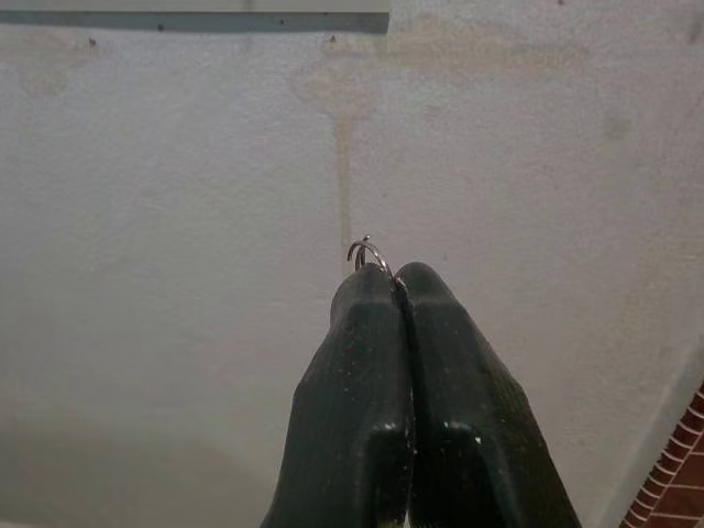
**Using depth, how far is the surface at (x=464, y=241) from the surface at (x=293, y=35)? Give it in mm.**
190 mm.

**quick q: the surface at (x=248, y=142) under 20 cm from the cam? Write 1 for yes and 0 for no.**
0

